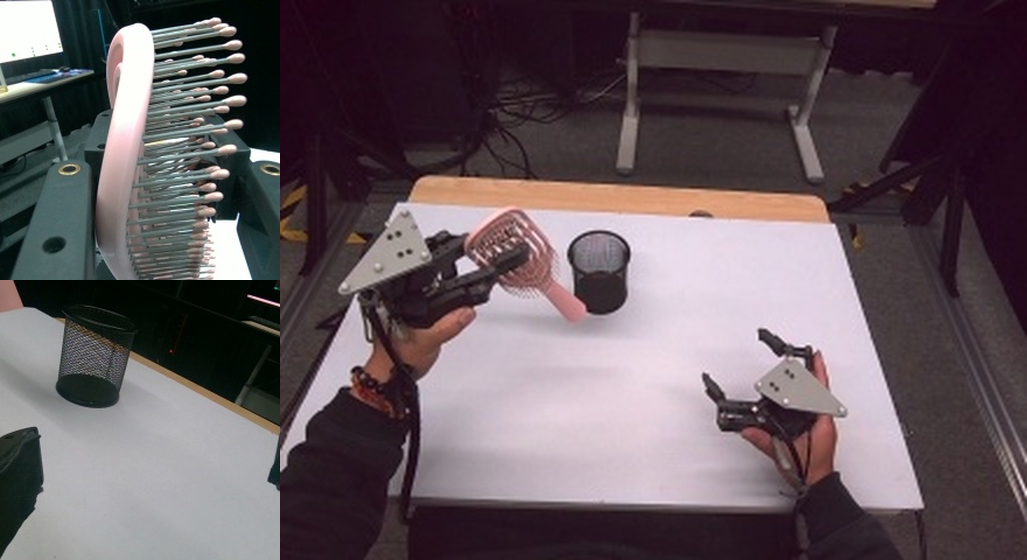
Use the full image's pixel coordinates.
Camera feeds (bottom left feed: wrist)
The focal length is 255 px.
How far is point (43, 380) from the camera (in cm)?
33.1
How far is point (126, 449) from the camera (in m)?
0.258
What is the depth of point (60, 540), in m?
0.162
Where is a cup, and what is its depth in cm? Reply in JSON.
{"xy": [91, 355], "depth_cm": 27.5}
